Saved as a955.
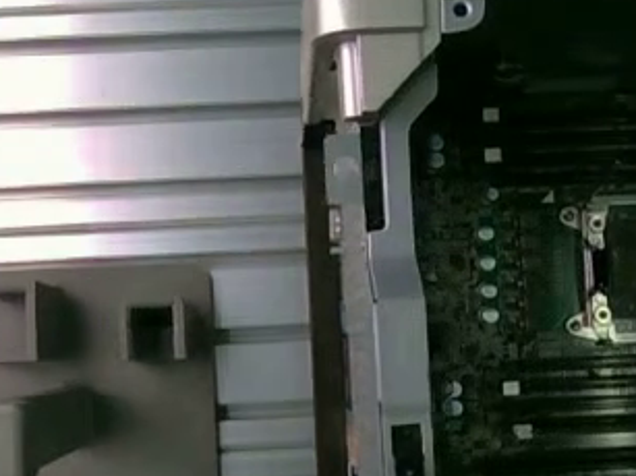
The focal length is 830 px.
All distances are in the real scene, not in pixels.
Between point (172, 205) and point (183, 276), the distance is 39 mm.
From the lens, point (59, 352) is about 417 mm away.
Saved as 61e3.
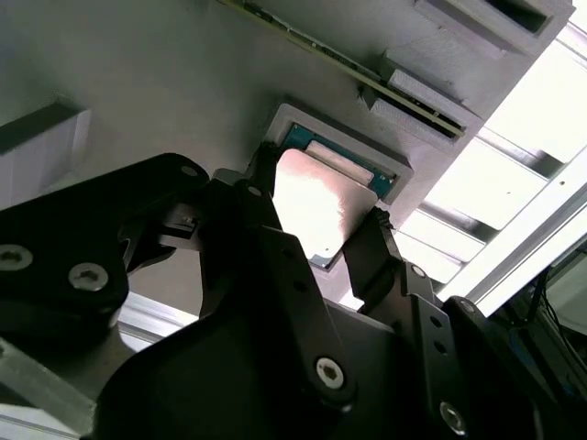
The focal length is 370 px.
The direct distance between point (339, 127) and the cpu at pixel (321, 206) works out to 31 mm.
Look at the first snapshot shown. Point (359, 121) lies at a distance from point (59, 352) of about 221 mm.
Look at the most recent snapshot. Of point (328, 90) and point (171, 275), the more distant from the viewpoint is point (171, 275).
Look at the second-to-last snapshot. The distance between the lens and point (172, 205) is 437 mm.
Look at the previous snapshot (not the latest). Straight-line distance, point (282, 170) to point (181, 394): 129 mm.
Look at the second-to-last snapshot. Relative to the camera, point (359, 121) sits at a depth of 284 mm.
